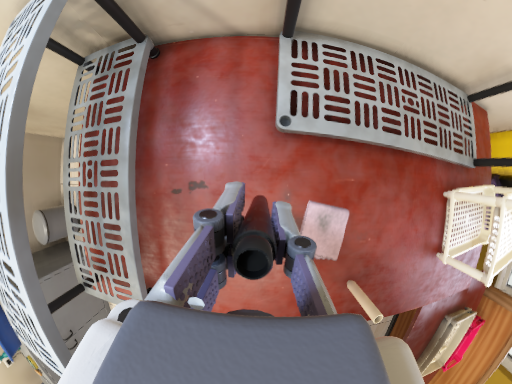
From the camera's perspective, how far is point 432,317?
1.365 feet

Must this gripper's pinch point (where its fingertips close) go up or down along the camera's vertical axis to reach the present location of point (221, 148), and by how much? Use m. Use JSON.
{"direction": "up", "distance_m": 0.096}

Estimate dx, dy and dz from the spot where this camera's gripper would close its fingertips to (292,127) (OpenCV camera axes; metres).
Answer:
(0.056, -0.121, 0.167)

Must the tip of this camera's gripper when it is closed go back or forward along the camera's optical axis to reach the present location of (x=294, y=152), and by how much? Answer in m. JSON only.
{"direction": "forward", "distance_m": 0.203}

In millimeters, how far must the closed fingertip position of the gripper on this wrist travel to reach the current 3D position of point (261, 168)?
215

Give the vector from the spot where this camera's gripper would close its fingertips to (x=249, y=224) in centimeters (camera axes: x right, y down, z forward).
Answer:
(-0.4, -0.4, -2.9)

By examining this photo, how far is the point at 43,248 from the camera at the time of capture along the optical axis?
897mm

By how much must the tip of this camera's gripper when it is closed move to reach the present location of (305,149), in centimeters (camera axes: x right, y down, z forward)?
(8.4, -9.4, 20.2)

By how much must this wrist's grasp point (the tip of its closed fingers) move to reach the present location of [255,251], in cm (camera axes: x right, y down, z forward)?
(-0.1, 0.4, -4.9)

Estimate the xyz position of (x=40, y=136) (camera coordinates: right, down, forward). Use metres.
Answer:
(-1.643, -0.423, 0.844)

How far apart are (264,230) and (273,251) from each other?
0.036 feet

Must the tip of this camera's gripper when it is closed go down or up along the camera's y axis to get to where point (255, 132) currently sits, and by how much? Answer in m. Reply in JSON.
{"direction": "up", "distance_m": 0.122}

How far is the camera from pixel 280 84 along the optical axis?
0.292 meters

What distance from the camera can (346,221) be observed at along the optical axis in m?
0.325

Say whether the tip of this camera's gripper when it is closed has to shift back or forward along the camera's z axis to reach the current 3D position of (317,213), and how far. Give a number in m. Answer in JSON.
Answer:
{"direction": "forward", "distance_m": 0.196}

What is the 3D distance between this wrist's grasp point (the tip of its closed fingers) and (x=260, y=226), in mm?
33

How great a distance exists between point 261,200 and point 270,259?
13.5cm

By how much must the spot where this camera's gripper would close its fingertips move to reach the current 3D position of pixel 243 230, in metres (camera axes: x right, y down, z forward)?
(-0.007, -0.003, -0.037)

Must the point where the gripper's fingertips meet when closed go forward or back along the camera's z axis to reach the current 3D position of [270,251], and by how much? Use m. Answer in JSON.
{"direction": "back", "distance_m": 0.052}
